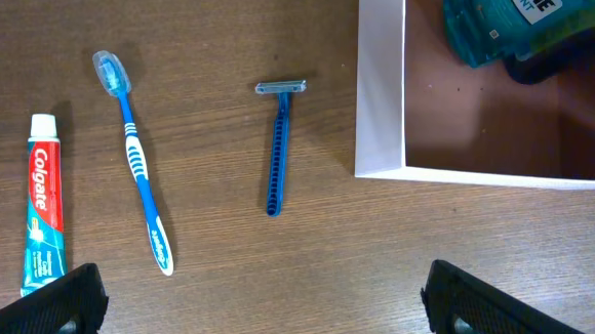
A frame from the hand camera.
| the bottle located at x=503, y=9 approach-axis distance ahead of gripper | 19.8 cm |
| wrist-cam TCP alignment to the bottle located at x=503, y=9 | Right 17.5 cm; up 6.7 cm |
